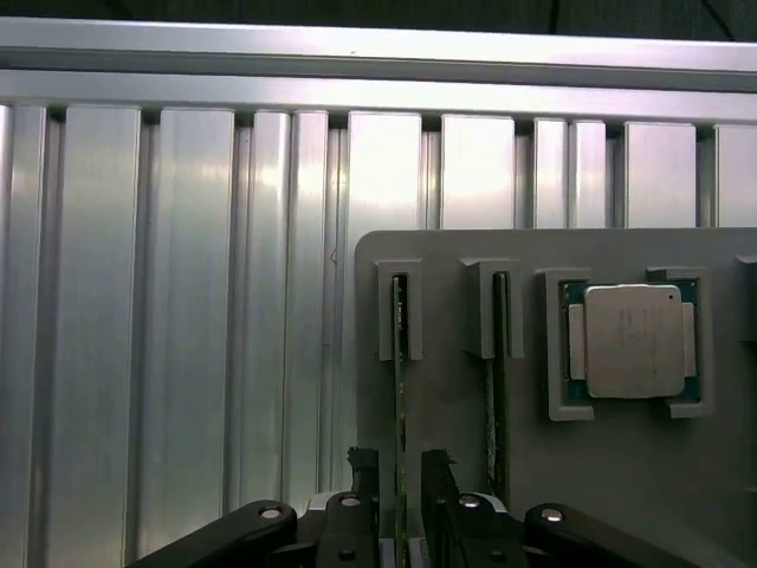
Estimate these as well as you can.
Prompt: What does the square silver processor at (x=632, y=320) measure across in cm?
Response: 3.8 centimetres

Prompt: How far is the square silver processor at (x=632, y=320) from where the picture was taken in cm?
Response: 17.6 centimetres

